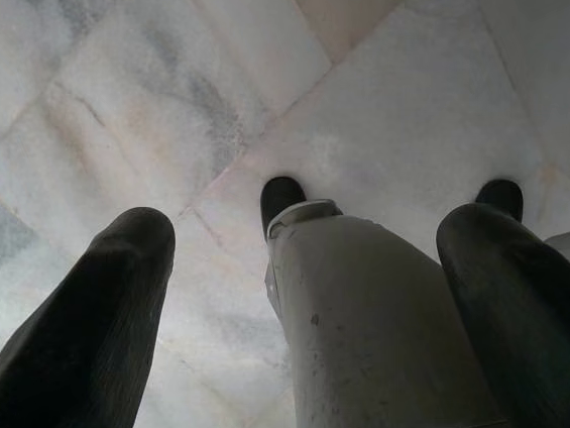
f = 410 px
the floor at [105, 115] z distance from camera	57cm
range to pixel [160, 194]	59cm
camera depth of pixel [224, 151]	58cm
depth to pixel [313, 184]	59cm
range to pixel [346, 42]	56cm
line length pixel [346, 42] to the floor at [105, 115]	36cm
